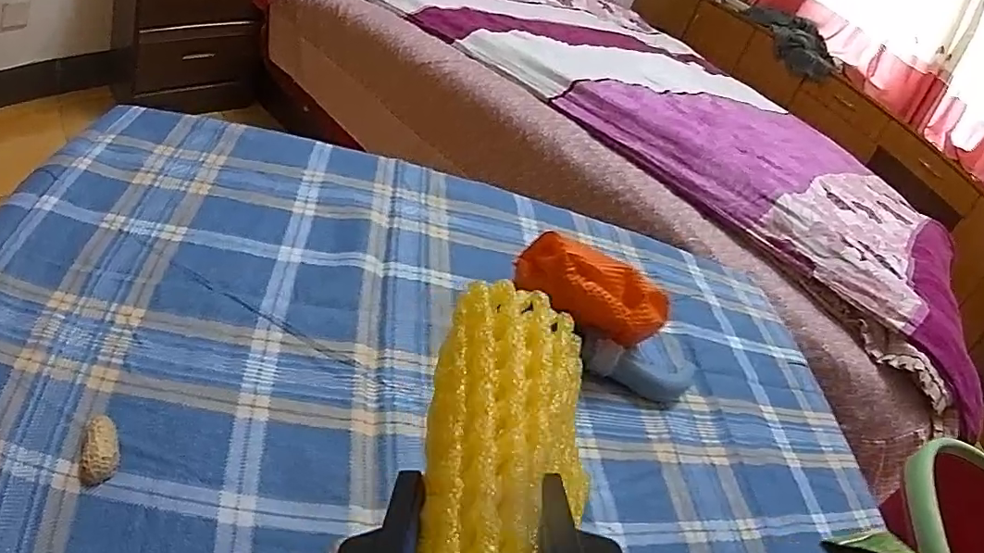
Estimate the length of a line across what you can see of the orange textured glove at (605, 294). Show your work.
Actual span: about 8.4 cm
Edge pixels: (521, 253), (663, 323)
Apparent span = sqrt((663 - 521)^2 + (323 - 253)^2) = 158 px
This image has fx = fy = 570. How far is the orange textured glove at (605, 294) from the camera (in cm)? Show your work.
Distance = focal length * actual span / apparent span = 570 * 8.4 / 158 = 30.3 cm
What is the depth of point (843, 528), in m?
0.286
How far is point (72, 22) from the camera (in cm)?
117.1
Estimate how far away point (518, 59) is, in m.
1.034
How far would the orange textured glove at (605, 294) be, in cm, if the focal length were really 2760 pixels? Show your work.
Distance = focal length * actual span / apparent span = 2760 * 8.4 / 158 = 146.7 cm
